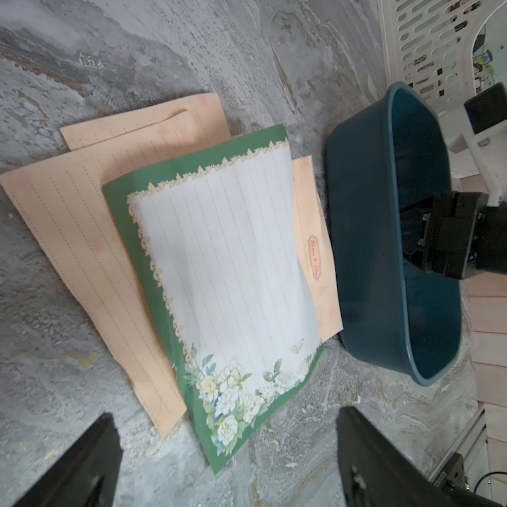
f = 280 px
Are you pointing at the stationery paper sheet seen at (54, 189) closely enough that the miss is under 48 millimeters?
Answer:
No.
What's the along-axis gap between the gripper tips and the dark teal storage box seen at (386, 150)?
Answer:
It's 169 millimeters.
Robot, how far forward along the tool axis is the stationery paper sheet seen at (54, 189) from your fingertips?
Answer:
Still 64 millimeters.
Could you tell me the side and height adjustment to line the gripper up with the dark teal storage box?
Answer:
122 millimeters right and 59 millimeters up to line up with the dark teal storage box.
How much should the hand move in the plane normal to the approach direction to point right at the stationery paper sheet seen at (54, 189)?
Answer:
The alignment correction needed for the stationery paper sheet seen at (54, 189) in the tool frame is 78 millimeters left and 57 millimeters up.
